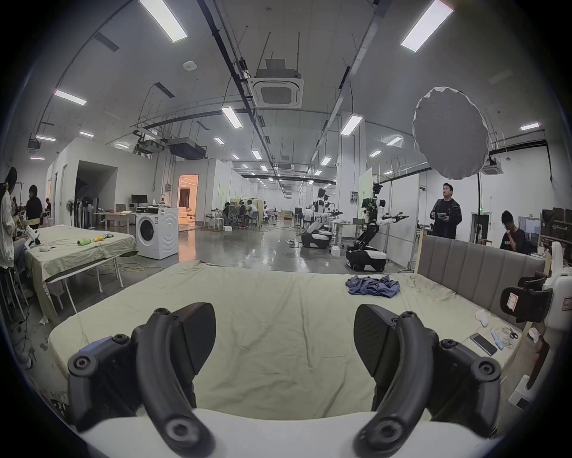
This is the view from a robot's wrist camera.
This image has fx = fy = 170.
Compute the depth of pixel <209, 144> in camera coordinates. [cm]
770.0 centimeters
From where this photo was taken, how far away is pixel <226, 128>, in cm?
721.2 centimeters
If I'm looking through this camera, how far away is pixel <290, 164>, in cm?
862.1 centimeters
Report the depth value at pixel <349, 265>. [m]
2.871 meters
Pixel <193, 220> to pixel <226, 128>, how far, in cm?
484.1 centimeters
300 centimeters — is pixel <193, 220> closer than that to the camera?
No
